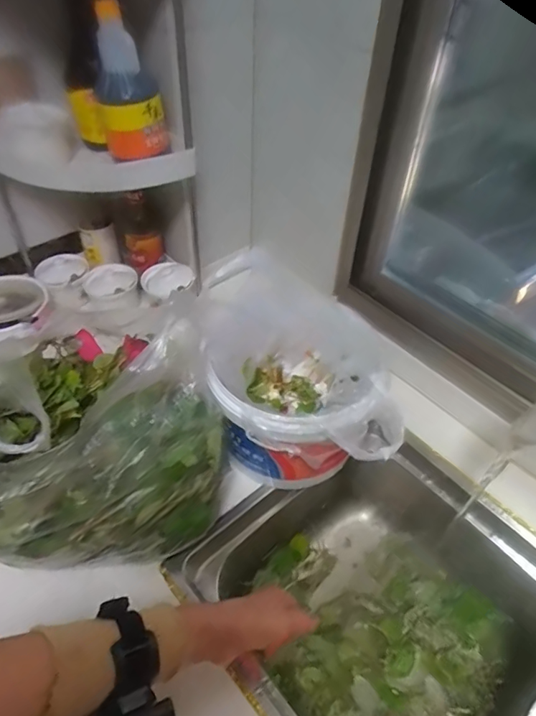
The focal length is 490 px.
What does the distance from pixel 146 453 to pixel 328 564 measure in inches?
16.82

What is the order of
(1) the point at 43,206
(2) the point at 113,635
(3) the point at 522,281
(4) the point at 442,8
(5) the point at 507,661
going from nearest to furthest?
(2) the point at 113,635 < (4) the point at 442,8 < (5) the point at 507,661 < (1) the point at 43,206 < (3) the point at 522,281

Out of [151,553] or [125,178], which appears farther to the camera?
[125,178]

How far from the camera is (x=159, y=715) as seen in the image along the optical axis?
1.264 feet

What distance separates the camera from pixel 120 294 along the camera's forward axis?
0.879 metres

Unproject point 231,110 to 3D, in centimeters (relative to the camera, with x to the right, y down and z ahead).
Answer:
(-6.0, -40.6, 79.0)

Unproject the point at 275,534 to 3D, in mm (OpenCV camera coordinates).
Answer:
(12, 292, 819)

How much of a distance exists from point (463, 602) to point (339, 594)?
18.1cm

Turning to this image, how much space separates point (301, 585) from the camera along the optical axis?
0.754m

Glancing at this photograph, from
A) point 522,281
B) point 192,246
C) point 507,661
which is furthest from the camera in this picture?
point 522,281

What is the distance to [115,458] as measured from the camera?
1.576 feet

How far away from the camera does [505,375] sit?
0.804 meters

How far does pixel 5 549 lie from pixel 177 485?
0.172 meters

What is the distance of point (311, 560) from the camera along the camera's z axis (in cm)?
78.5

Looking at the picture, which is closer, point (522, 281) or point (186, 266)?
point (186, 266)

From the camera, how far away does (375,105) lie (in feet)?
2.159

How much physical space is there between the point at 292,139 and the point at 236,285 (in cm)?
47.4

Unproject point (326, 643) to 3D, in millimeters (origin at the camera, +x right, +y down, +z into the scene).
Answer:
(83, 403, 706)

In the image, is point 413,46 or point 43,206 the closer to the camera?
point 413,46

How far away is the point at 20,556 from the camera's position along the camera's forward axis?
491mm

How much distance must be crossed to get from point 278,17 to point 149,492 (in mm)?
720

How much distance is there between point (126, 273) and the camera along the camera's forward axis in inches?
36.20

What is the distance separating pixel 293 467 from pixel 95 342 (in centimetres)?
31.9
